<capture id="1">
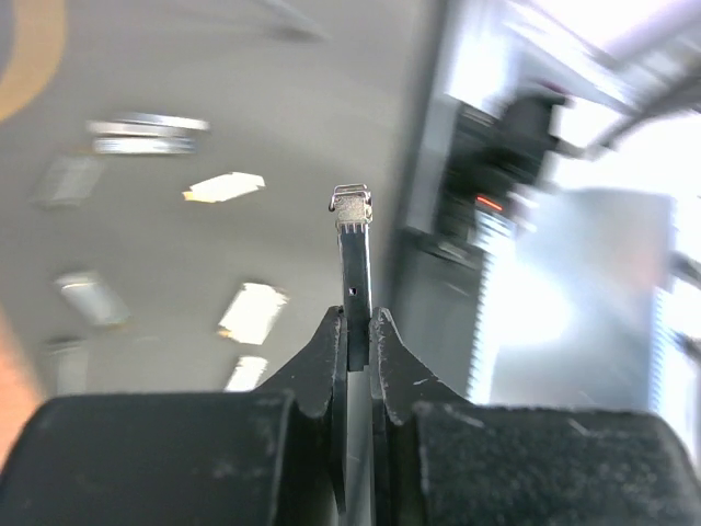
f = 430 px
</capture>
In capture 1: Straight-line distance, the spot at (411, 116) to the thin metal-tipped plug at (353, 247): 427 mm.
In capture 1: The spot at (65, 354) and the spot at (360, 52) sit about 416 mm from each other.
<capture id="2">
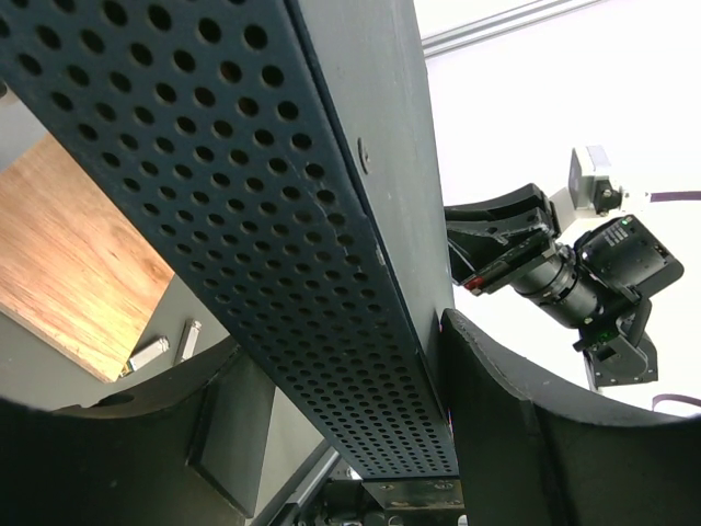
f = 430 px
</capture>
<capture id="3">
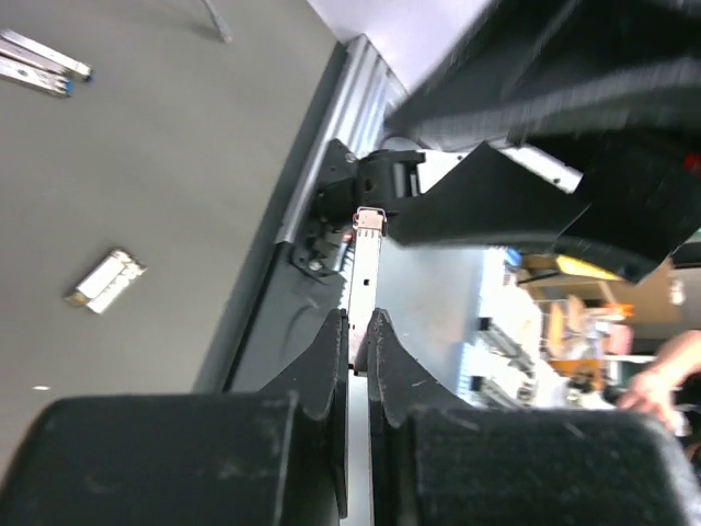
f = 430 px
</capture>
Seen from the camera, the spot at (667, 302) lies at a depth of 3155 mm.
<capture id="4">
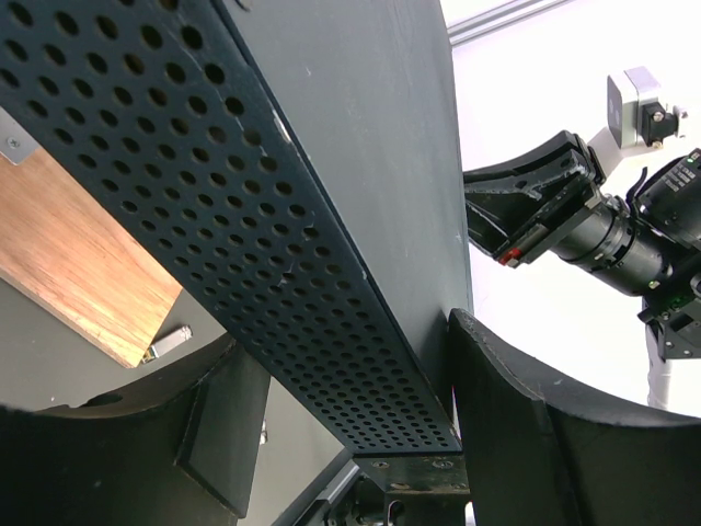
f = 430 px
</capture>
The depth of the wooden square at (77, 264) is 338 mm.
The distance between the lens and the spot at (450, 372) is 139 mm.
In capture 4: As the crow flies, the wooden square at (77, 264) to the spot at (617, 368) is 857 mm.
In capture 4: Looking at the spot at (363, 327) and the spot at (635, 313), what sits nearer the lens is the spot at (363, 327).
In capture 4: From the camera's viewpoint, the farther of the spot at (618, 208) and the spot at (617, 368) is the spot at (617, 368).
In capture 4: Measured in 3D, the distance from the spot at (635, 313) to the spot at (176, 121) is 897 mm.
